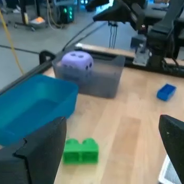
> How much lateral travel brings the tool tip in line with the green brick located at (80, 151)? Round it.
4 centimeters to the left
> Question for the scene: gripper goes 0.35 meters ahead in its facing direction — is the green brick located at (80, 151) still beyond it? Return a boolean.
false
